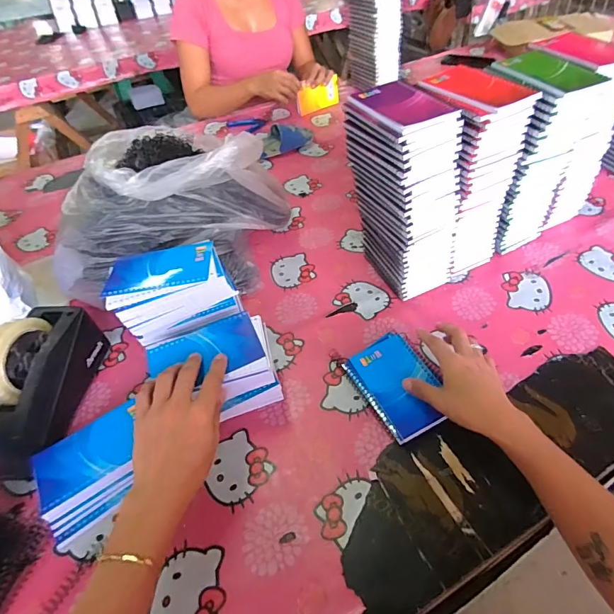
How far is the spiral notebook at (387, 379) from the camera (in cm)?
54.7
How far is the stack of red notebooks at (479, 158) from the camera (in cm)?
62.7
